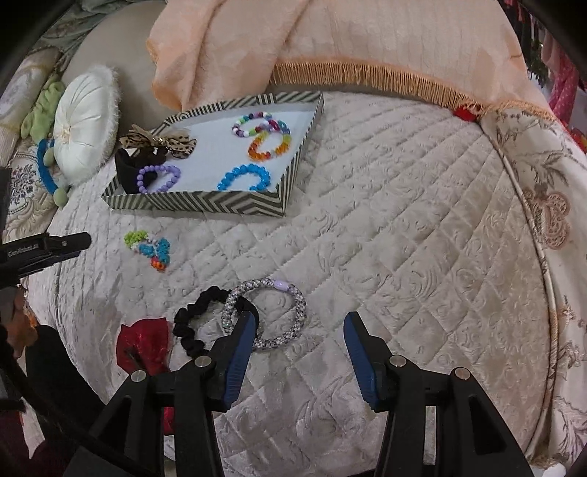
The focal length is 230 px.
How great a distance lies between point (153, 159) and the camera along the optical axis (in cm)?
29.6

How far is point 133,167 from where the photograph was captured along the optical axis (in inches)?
10.01

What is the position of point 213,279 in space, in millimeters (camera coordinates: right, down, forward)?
(-72, 17, 190)

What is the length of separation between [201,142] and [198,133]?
0.150ft

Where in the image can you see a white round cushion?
(86, 121)

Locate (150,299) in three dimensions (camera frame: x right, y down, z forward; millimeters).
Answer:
(-145, 39, 191)

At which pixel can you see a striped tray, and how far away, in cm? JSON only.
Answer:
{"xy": [198, 202], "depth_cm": 21.6}

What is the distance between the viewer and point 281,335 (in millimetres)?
153

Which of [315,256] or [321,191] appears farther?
[321,191]

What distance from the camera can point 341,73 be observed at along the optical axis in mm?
300

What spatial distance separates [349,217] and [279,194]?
6.6 centimetres

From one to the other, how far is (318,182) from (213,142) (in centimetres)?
20.3

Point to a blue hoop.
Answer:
(44, 173)

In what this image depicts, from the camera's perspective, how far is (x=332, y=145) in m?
0.25

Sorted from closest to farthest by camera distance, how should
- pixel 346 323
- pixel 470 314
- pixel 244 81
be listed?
pixel 346 323 < pixel 470 314 < pixel 244 81

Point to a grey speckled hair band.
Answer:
(264, 312)

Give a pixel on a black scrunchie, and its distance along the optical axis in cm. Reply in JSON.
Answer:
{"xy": [194, 323], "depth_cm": 16.9}

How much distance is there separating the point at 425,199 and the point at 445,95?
32.5cm

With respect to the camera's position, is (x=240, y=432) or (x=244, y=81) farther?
(x=244, y=81)

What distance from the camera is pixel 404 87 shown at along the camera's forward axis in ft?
0.97

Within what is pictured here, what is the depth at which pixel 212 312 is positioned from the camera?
173 mm

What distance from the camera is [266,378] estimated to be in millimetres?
144

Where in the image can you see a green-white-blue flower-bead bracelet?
(149, 248)
